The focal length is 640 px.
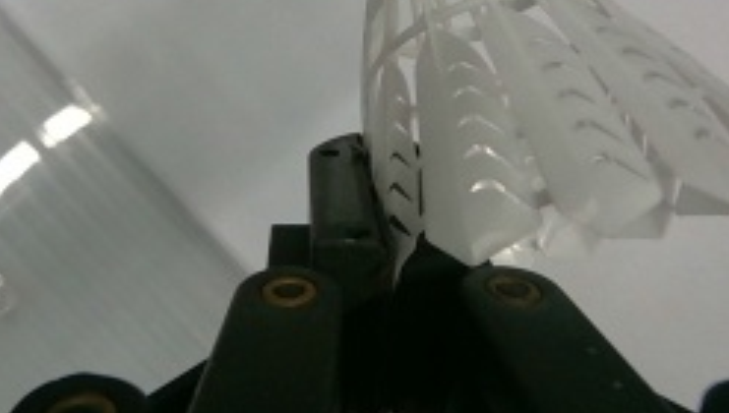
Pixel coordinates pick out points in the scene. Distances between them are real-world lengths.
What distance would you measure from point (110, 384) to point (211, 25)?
228 millimetres

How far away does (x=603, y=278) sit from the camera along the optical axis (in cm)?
29.0

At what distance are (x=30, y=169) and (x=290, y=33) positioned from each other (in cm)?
12.2

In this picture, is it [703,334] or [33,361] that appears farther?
[703,334]

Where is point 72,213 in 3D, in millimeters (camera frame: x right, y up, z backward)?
(-118, -3, -249)

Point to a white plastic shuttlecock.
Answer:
(503,92)

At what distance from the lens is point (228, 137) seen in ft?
0.863

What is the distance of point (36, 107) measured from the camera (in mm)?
249

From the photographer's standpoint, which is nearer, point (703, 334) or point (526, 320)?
point (526, 320)

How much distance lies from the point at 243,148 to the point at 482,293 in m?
0.199

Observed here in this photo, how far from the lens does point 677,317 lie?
295 millimetres

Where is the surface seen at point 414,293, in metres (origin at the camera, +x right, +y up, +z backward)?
(0.006, -0.011, -0.084)

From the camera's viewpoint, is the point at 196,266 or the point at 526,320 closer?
the point at 526,320

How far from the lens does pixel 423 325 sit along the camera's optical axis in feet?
0.281

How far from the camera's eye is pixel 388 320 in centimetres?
8.5

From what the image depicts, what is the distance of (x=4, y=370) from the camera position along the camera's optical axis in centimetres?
24.0

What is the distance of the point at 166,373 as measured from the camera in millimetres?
250

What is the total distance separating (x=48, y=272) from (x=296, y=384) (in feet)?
0.719
